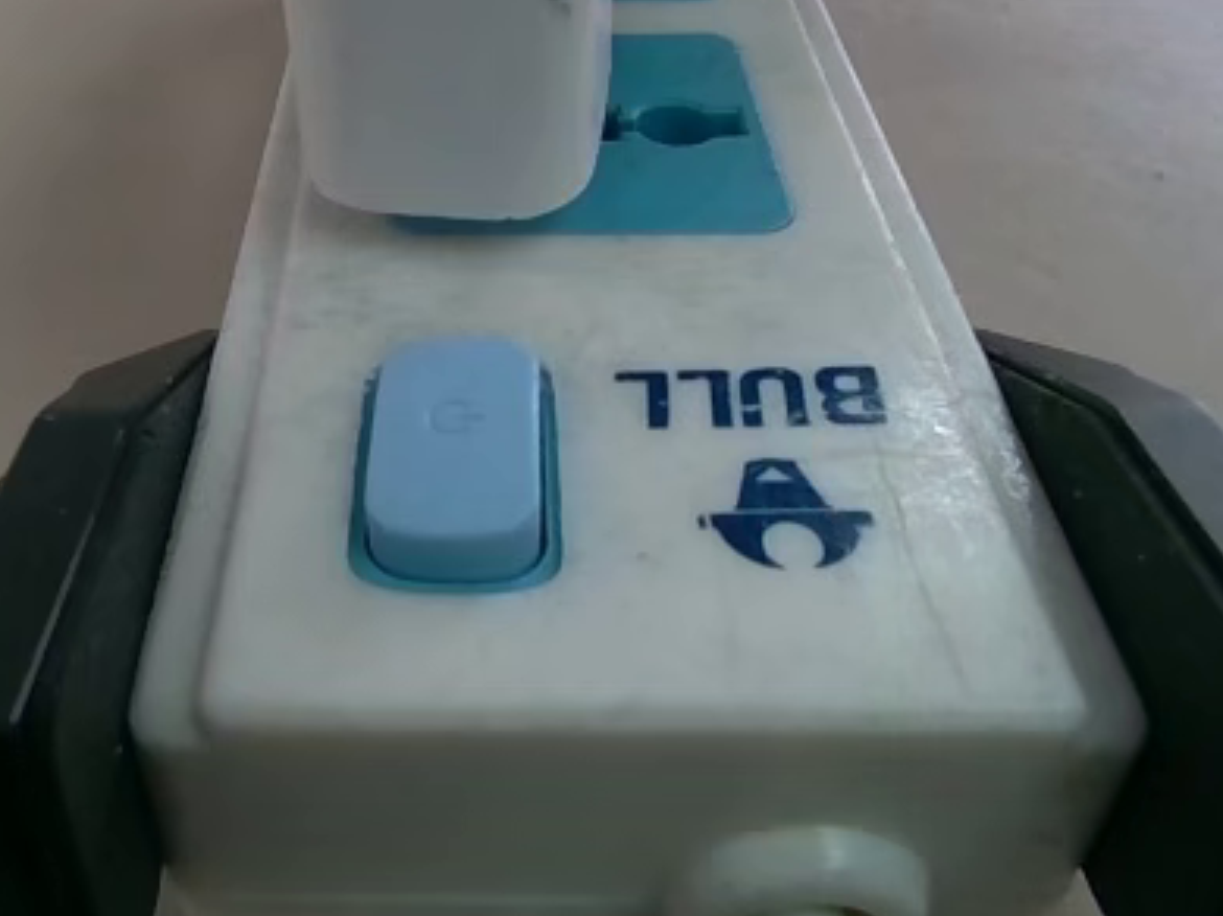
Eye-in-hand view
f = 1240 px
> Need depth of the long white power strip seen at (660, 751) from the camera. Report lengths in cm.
7.0 centimetres
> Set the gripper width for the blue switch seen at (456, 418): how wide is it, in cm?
1.2 centimetres
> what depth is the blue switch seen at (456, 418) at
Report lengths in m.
0.083 metres
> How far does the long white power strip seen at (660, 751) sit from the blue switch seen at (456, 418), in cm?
2.5 centimetres
